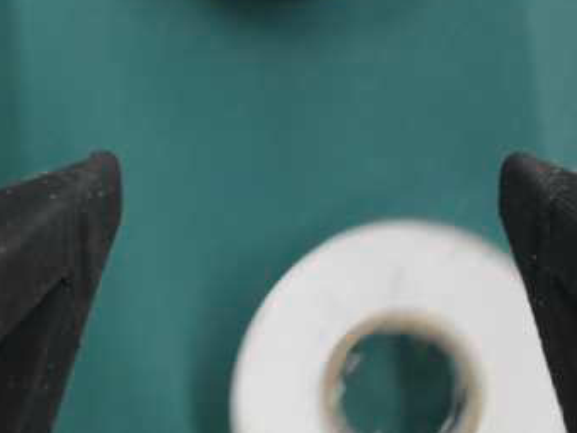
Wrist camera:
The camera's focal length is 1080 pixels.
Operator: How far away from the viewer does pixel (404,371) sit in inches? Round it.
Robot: 11
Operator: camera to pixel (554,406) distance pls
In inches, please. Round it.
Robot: 10
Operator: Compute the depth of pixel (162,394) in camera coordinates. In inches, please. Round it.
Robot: 11
